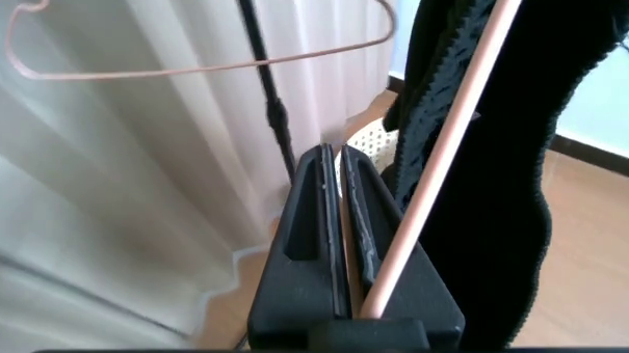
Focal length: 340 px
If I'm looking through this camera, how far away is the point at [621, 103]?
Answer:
~1.162 meters.
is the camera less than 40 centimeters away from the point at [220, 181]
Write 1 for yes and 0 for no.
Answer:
0
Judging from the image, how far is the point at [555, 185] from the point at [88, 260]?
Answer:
~1.558 meters.
